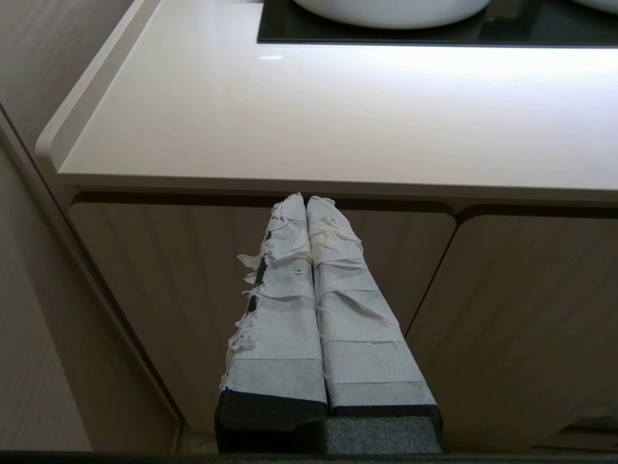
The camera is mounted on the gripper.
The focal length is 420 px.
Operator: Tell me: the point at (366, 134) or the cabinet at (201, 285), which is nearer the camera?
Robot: the point at (366, 134)
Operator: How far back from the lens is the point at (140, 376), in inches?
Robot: 31.4 inches
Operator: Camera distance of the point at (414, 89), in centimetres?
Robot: 51.5 centimetres
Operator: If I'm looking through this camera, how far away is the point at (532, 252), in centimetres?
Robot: 48.3 centimetres
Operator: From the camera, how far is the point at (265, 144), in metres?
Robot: 0.434 metres
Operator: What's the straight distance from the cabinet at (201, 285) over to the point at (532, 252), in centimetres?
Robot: 39.0 centimetres
